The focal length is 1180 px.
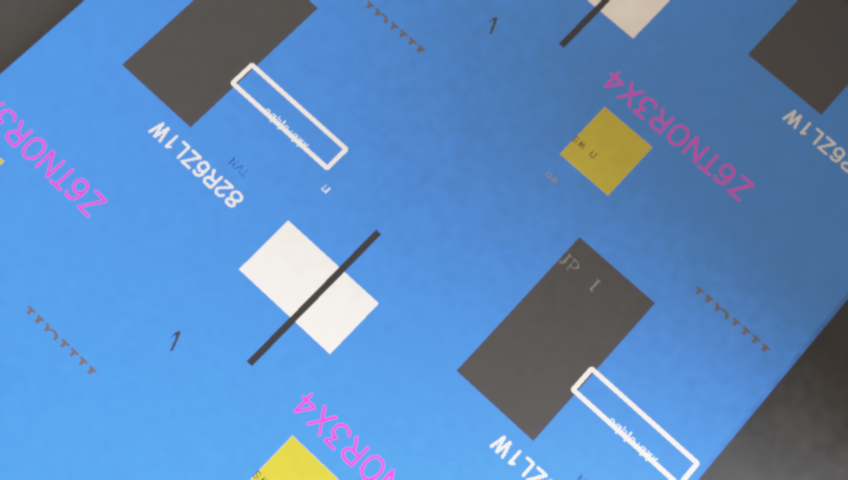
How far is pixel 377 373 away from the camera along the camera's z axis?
226 millimetres

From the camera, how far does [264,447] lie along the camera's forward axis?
0.221m

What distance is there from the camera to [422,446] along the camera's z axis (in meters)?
0.223

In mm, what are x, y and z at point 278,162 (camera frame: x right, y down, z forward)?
(-29, -15, 237)

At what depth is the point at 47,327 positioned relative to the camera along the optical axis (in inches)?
8.86

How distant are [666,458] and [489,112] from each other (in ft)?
0.253

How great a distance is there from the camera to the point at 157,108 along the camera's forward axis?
0.782ft

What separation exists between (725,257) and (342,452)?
0.085 m

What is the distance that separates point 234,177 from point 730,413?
4.22 inches

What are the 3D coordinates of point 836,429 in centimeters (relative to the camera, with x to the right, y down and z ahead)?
(8.5, 3.9, 24.3)

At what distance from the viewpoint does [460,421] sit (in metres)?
0.225

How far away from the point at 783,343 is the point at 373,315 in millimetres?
81

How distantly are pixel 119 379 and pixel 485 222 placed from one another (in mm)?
77

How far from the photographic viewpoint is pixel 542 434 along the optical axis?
0.225 metres

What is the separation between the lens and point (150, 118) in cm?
23.8

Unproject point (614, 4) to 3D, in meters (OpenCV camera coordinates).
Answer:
(0.040, -0.050, 0.251)

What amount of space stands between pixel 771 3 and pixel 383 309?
0.107 metres

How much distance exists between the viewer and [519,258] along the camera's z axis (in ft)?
0.768
